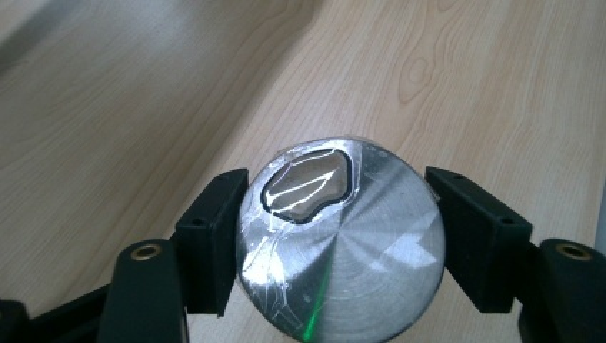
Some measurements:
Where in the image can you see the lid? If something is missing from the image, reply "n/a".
x=342, y=239
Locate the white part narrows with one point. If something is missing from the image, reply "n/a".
n/a
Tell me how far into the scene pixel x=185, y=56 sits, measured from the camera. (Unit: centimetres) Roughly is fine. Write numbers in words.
Forty centimetres.
